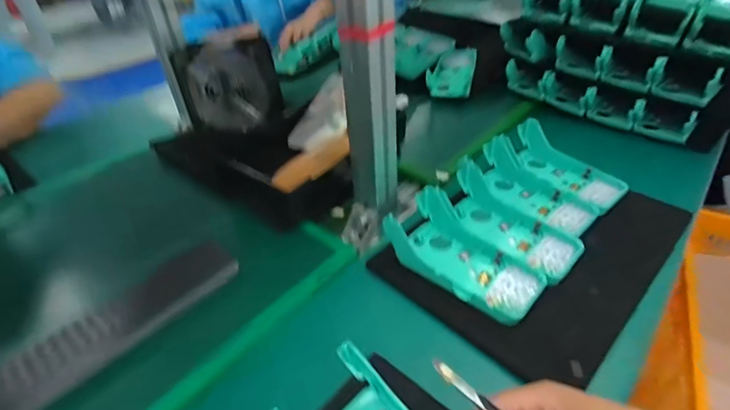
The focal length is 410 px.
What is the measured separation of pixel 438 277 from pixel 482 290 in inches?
1.86

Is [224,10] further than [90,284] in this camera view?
Yes

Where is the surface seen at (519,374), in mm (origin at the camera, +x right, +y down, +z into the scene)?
(137, 151, 362)

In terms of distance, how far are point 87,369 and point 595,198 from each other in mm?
676

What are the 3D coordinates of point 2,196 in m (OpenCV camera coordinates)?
(-0.572, -0.013, 0.641)

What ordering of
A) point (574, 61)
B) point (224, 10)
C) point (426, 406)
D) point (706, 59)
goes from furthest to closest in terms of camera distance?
point (224, 10), point (574, 61), point (706, 59), point (426, 406)

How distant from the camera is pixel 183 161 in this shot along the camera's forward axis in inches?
27.38

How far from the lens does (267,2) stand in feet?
4.658

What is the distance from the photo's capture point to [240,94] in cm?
69.6

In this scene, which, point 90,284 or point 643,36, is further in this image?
point 643,36

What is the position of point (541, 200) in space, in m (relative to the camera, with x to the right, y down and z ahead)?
(0.244, -0.006, 0.564)

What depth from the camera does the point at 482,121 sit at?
837mm

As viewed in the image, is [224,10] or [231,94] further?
[224,10]

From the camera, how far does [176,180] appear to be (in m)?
0.679

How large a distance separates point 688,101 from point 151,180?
909mm

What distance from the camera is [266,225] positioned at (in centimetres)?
53.7

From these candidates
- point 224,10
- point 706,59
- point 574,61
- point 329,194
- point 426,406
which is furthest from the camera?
point 224,10

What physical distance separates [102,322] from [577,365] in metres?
0.559

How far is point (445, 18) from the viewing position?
1.059 meters

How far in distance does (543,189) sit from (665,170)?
326mm

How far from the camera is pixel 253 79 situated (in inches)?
27.21

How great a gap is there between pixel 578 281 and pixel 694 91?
510 millimetres

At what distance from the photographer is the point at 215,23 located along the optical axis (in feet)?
4.474
